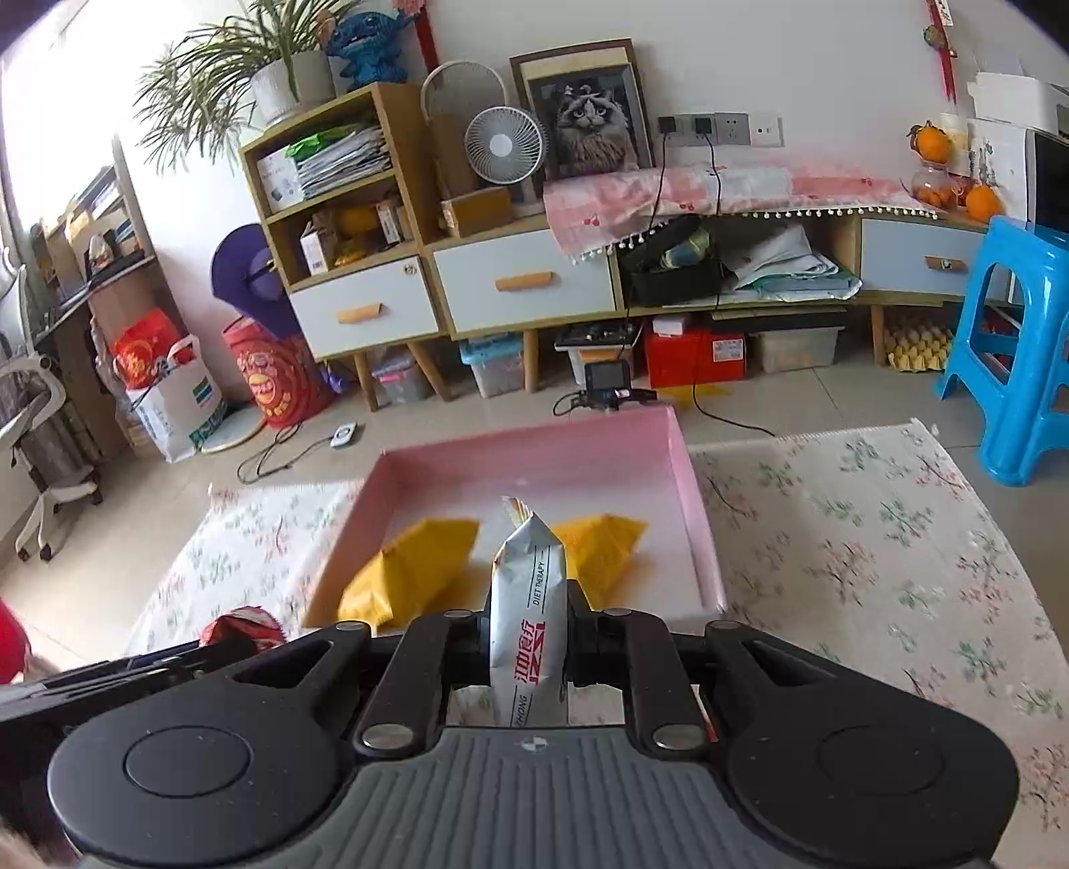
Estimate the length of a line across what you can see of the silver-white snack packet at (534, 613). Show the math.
Physical span: about 1.5 cm
Endpoints: (490, 613), (567, 613)
Span in the image = 567 - 490 = 77 px
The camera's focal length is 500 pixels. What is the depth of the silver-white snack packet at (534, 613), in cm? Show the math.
Depth = focal length * physical span / span in the image = 500 * 1.5 / 77 = 9.7 cm
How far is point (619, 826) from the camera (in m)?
0.041
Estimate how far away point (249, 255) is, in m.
1.071
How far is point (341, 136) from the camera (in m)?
0.829
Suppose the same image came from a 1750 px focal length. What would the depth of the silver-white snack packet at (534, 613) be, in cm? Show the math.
Depth = focal length * physical span / span in the image = 1750 * 1.5 / 77 = 34.1 cm
